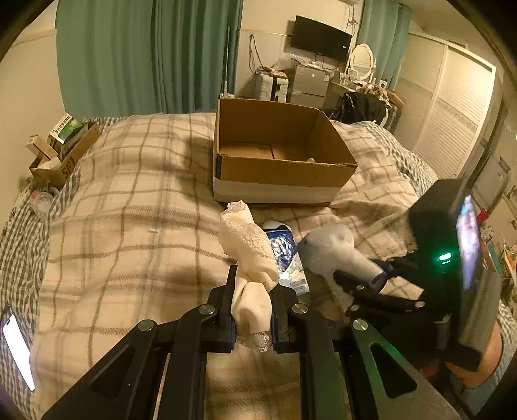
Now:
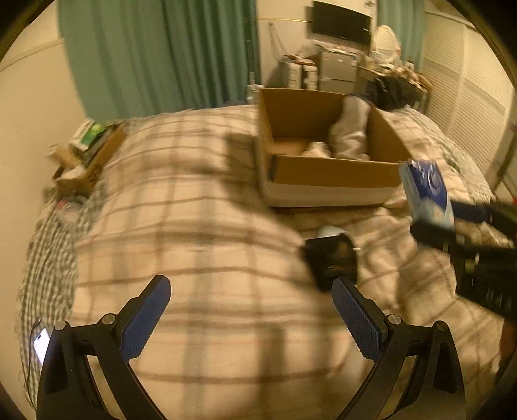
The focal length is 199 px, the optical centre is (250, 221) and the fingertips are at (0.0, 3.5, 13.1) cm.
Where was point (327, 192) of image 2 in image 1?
[270, 189]
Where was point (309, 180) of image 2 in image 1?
[251, 178]
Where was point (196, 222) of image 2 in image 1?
[154, 208]
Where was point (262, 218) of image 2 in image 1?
[210, 209]
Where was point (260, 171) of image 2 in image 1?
[212, 170]
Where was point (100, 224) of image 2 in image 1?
[72, 208]
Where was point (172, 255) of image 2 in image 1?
[132, 234]
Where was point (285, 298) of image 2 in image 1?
[223, 273]
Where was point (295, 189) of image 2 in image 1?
[240, 186]
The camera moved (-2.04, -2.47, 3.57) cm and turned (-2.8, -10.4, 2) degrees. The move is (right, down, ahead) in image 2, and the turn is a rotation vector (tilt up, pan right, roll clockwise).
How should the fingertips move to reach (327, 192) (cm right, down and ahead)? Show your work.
Same point in image 1: (270, 189)
Lens distortion: too large to triangulate
Estimated depth ≈ 24.2 cm
Right of the camera ≈ 9.9 cm
Down from the camera ≈ -3.8 cm
Offset = (right, down, depth) − fingertips = (9.9, -3.8, 24.2) − (0.0, 3.5, 13.1) = (9.9, -7.3, 11.1) cm
If I closed now, would that point be between the fingertips? no
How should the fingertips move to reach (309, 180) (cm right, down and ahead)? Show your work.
Same point in image 1: (251, 178)
Lens distortion: too large to triangulate
Estimated depth ≈ 22.3 cm
Right of the camera ≈ 6.8 cm
Down from the camera ≈ -4.8 cm
Offset = (right, down, depth) − fingertips = (6.8, -4.8, 22.3) − (0.0, 3.5, 13.1) = (6.8, -8.3, 9.2) cm
If I closed now, would that point be between the fingertips? no
